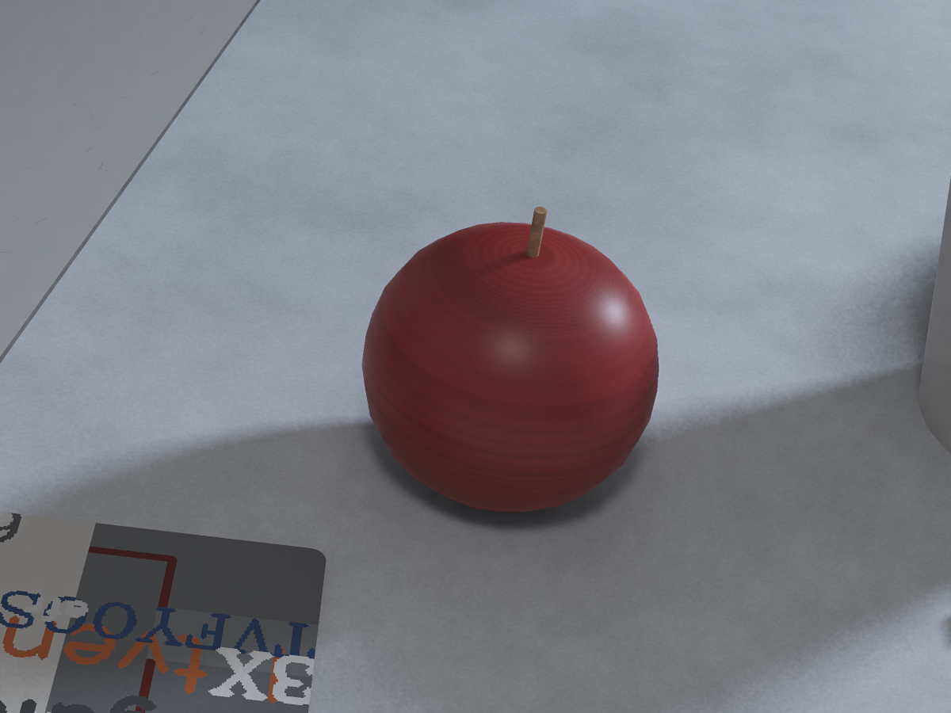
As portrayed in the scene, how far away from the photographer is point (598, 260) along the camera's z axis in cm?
37.8

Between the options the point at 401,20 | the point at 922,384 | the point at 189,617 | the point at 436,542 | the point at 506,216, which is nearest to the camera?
the point at 189,617

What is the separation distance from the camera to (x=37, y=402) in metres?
0.400

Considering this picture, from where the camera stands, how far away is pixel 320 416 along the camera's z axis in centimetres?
41.0

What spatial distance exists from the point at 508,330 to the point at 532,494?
35 millimetres

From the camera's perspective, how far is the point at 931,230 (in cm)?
51.1

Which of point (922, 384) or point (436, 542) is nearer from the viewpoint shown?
point (436, 542)

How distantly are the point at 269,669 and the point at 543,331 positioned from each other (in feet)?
0.265

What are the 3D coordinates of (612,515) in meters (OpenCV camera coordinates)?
(0.029, 0.033, 0.397)

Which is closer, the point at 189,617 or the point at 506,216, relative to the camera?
the point at 189,617

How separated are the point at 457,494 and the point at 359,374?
0.058 meters

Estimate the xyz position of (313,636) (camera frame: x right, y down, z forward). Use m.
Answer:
(-0.030, 0.052, 0.355)

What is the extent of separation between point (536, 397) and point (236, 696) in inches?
3.08

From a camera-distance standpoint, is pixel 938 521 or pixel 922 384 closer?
pixel 938 521

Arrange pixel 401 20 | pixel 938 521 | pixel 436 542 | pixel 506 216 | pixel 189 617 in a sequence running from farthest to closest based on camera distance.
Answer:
pixel 401 20 > pixel 506 216 > pixel 938 521 > pixel 436 542 > pixel 189 617

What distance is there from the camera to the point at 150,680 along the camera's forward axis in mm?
341

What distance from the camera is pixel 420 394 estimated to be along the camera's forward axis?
1.192 ft

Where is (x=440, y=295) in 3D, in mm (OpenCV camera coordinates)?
(-7, -12, 365)

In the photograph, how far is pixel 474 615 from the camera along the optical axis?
1.205 ft

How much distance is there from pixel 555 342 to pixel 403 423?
34 millimetres

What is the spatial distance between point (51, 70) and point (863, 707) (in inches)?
60.08

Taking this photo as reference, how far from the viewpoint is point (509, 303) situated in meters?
0.361

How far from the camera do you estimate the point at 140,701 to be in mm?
337
